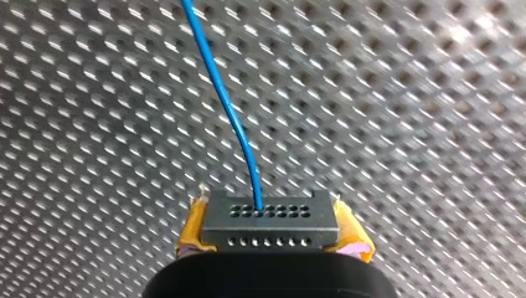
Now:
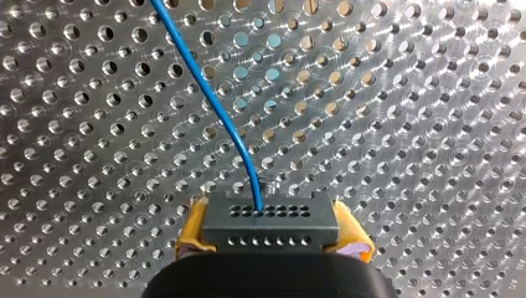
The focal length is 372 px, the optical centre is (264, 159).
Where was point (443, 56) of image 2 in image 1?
out of view
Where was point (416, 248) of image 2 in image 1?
out of view
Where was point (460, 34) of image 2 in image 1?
out of view
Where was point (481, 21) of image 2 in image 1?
out of view
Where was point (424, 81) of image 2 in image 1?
out of view
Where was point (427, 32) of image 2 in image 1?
out of view
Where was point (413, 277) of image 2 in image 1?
out of view
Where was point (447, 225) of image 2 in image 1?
out of view
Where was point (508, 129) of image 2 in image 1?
out of view
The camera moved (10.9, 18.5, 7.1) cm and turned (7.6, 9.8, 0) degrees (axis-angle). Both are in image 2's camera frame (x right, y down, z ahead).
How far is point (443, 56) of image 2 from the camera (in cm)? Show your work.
Match in image 1: out of view, so can't triangulate
Depth by eye ≈ 23.3 cm
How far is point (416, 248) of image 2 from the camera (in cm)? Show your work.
Match in image 1: out of view, so can't triangulate
Depth by eye ≈ 29.2 cm
